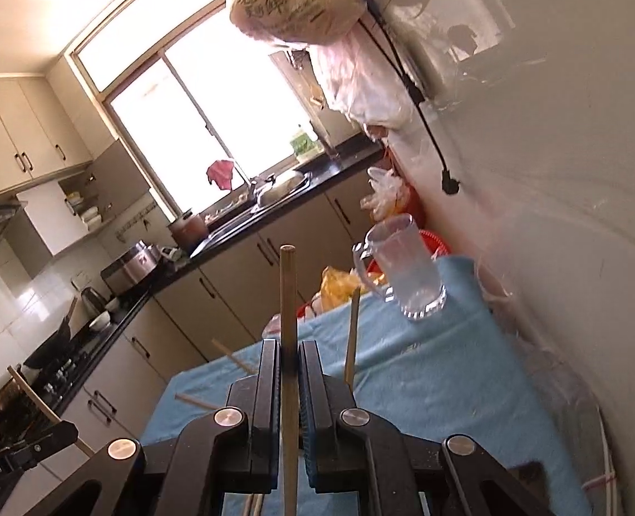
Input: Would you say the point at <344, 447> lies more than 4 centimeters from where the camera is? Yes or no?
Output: Yes
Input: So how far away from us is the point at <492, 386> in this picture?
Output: 34.5 centimeters
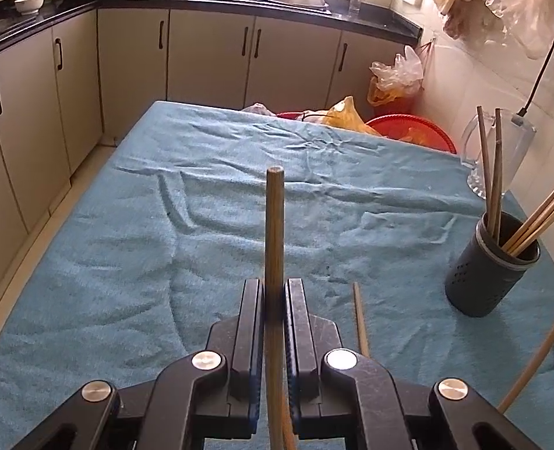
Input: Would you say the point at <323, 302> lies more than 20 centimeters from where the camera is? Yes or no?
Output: Yes
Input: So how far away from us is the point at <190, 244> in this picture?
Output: 37.8 centimeters
